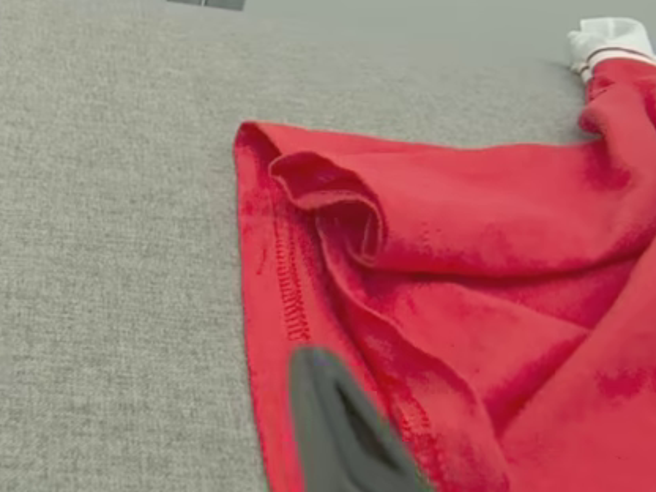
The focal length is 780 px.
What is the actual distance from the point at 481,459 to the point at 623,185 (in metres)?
0.168

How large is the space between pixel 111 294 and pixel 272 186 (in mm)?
71

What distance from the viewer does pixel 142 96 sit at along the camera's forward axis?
293mm

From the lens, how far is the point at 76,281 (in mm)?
203

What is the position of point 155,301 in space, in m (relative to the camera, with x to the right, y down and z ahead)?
(-0.046, 0.015, 0.207)

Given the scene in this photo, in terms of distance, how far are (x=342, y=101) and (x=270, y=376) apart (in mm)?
170

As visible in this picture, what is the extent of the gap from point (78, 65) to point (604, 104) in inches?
8.51

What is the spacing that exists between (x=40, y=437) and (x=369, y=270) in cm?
10.6

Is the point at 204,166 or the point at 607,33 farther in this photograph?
the point at 607,33

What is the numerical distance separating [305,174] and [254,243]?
2.5cm

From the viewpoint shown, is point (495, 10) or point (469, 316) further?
point (495, 10)

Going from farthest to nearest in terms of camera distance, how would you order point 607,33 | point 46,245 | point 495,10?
point 495,10 → point 607,33 → point 46,245

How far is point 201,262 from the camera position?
22.6cm

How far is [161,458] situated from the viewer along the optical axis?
170 millimetres

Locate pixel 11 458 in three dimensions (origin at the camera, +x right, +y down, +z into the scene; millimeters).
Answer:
(-68, 47, 156)

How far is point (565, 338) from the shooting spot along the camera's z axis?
0.695ft

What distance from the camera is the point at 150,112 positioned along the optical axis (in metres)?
0.285

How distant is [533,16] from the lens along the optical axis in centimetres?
80.7

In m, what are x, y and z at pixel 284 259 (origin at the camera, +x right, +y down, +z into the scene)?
(-0.012, 0.004, 0.228)

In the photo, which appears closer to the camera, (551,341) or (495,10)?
(551,341)

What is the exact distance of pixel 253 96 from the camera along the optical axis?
31.8 centimetres

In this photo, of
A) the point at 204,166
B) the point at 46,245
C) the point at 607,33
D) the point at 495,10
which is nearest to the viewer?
the point at 46,245

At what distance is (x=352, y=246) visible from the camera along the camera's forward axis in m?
0.229
